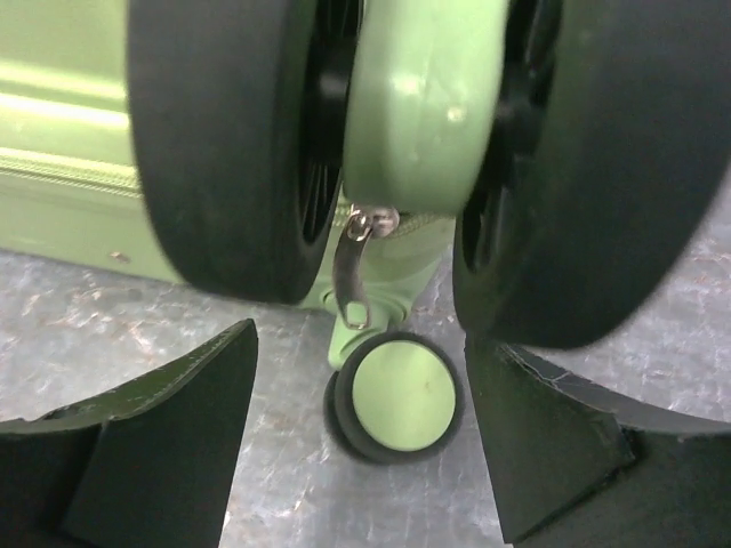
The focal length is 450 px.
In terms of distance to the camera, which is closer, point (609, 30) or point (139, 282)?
point (609, 30)

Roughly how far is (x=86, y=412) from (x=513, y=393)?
0.085 metres

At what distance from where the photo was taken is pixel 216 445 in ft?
0.353

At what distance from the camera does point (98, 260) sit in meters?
0.223

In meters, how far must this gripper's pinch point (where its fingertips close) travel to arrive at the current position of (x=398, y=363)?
0.048

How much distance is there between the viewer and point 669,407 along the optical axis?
242mm

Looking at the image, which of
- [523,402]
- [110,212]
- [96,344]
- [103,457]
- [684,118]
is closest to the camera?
[684,118]

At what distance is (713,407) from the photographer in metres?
0.244

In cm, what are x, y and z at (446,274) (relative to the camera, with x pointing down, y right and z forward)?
(-0.1, 4.8, 26.7)

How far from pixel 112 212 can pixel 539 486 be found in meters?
0.167

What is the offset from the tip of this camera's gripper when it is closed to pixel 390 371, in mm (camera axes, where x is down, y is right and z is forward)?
(24, 12, 39)

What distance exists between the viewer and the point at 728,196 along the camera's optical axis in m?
0.314

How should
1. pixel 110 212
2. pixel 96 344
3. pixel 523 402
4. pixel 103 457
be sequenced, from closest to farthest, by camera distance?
pixel 103 457, pixel 523 402, pixel 110 212, pixel 96 344

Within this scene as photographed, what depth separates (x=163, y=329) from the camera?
0.239m

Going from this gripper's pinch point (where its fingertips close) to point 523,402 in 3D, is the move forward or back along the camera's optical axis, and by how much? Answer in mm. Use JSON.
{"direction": "back", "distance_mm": 54}

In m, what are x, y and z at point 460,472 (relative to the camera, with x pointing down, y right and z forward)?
(0.097, 0.047, 0.219)

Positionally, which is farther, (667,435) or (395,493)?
(395,493)

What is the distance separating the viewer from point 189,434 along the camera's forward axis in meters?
0.091

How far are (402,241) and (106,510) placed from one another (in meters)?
0.117

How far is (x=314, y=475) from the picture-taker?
0.701 feet

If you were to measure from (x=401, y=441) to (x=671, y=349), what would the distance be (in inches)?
7.21

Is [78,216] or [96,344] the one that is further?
[96,344]

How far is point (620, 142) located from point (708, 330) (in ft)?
0.975

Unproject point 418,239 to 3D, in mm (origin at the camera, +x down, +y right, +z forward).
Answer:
(-13, 19, 161)

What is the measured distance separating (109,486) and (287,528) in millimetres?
164

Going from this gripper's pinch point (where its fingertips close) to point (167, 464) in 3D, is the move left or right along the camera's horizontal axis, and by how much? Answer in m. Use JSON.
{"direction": "left", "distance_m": 0.035}

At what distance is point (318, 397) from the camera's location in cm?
23.0
